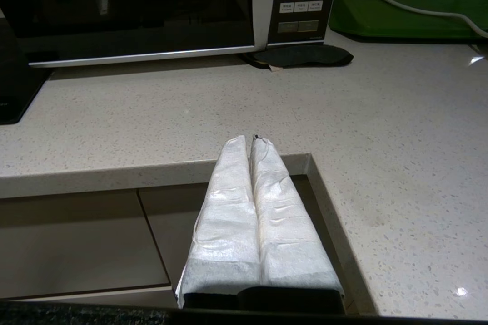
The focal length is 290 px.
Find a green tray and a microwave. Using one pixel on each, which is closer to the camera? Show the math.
Green tray: pixel (363, 17), depth ≈ 56.3 cm
Microwave: pixel (74, 31), depth ≈ 41.7 cm
Depths: 41.7 < 56.3
Closer: microwave
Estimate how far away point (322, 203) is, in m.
0.31
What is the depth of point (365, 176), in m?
0.31
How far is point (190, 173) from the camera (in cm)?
32.7
